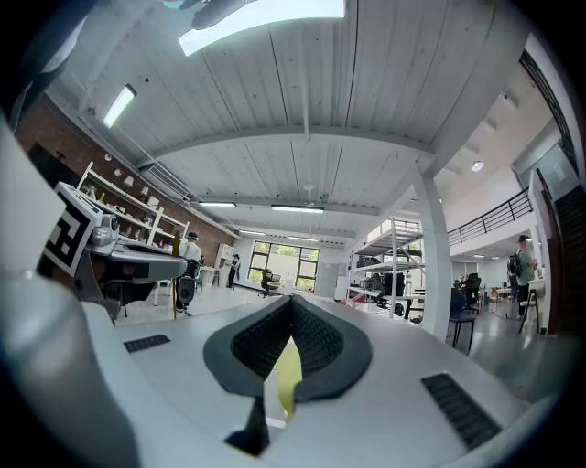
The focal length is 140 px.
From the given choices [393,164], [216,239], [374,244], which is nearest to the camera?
[393,164]

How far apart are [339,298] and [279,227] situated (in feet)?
13.572

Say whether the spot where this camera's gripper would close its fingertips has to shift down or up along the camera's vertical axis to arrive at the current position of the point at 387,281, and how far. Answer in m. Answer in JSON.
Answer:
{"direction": "down", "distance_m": 0.541}

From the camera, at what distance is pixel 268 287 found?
4.920 meters

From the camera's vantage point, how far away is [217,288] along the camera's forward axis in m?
4.651

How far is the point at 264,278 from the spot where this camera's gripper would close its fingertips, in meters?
5.345

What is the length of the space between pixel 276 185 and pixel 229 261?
3.947 metres

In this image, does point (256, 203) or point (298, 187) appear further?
point (256, 203)

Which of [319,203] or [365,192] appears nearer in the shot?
[365,192]

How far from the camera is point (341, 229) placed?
4.895m

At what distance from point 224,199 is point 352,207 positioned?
11.236ft

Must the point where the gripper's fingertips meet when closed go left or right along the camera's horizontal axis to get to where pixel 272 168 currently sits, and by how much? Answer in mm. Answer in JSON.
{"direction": "left", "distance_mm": 409}

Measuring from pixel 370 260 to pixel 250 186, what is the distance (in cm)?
313.0

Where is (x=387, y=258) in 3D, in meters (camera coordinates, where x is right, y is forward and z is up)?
(3.767, 4.940, -1.068)

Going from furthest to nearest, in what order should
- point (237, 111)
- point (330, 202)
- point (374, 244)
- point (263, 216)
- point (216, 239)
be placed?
1. point (216, 239)
2. point (263, 216)
3. point (330, 202)
4. point (374, 244)
5. point (237, 111)

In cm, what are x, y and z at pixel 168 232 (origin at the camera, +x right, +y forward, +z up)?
(-391.5, 338.0, -2.0)

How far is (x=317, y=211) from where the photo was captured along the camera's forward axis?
2937mm

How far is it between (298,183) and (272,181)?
0.547 metres

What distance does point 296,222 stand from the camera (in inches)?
187.81

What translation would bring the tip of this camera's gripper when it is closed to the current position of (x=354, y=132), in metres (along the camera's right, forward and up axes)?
(0.712, 1.240, 1.222)

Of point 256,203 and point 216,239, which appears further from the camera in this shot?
point 216,239

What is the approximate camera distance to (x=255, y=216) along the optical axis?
4.713 meters

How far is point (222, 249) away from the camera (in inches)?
201.83

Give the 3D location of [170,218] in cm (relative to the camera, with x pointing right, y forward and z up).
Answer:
(-351.8, 313.2, 37.2)

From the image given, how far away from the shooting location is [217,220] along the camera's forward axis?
5114 millimetres

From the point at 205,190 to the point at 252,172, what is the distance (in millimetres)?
1887

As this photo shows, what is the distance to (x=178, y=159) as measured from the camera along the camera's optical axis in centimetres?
218.9
